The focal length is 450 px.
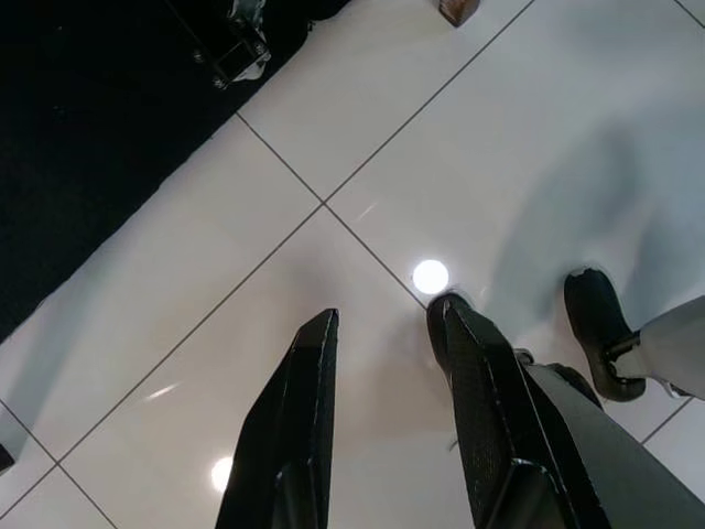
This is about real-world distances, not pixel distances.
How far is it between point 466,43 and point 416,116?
0.421ft

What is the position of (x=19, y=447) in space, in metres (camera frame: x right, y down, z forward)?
(-0.518, 0.281, 0.688)

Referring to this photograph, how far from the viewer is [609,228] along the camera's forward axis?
2.071 ft

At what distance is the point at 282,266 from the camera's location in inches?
26.11

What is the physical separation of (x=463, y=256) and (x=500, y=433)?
593mm

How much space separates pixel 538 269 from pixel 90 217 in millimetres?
670

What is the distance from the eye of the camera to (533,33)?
63.6cm

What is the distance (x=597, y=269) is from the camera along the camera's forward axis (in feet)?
2.093

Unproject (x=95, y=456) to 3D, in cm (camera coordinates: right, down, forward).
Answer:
(-40.3, 29.7, 69.2)

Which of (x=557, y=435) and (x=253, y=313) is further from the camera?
(x=253, y=313)

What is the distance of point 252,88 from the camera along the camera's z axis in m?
0.654

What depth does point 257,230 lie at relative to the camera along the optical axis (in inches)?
26.15

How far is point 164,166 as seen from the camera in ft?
2.182

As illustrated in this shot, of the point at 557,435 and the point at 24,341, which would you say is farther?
the point at 24,341

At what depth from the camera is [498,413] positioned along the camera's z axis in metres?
0.073

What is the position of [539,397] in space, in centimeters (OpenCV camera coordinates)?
(3.2, 2.2, 7.6)

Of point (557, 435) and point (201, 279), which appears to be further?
point (201, 279)

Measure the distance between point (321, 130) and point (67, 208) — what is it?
40.4 cm

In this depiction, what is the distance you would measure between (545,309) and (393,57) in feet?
1.406

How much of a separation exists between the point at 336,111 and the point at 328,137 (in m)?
0.039

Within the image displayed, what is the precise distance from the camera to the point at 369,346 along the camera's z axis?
65.9 centimetres
